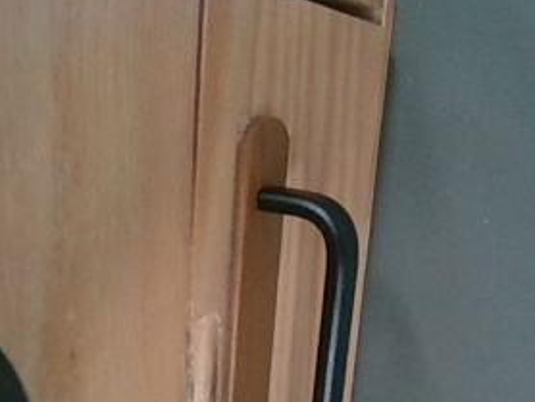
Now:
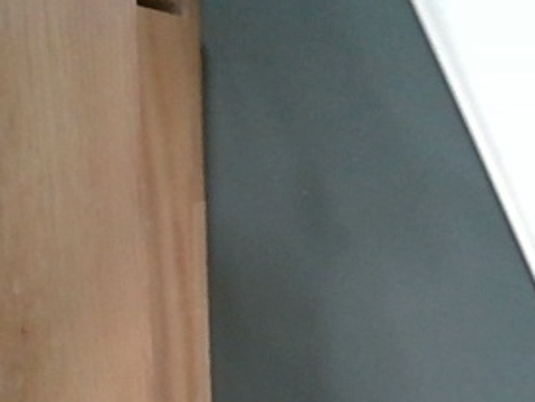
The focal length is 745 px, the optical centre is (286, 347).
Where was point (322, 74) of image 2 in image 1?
[524, 102]
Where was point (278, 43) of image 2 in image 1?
[479, 64]
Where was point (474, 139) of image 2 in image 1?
out of view
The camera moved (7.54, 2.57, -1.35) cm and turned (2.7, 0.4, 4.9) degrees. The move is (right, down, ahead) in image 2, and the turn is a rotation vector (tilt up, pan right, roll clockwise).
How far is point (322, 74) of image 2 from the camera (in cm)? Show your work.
In image 1: (524, 102)
Lens distortion: small
With the camera's turn undone = (524, 102) rotated by (-2.7, -0.4, -4.9) degrees = (495, 122)
Parallax in x = 495 - 322 = 173 px
Pixels from centre = 495 - 286 = 209 px
Depth = (focal length * move right - pixels from centre * move ahead) / parallax = (745 * 7.54 - 209 * (-1.35)) / 173 = (5617.3 - (-282.15)) / 173 = 5899.45 / 173 = 34.1 cm
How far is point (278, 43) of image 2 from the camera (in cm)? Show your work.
In image 1: (479, 64)
Lens distortion: small
With the camera's turn undone = (479, 64) rotated by (-2.7, -0.4, -4.9) degrees = (447, 89)
Parallax in x = 447 - 278 = 169 px
Pixels from centre = 447 - 286 = 161 px
Depth = (focal length * move right - pixels from centre * move ahead) / parallax = (745 * 7.54 - 161 * (-1.35)) / 169 = (5617.3 - (-217.35)) / 169 = 5834.65 / 169 = 34.5 cm
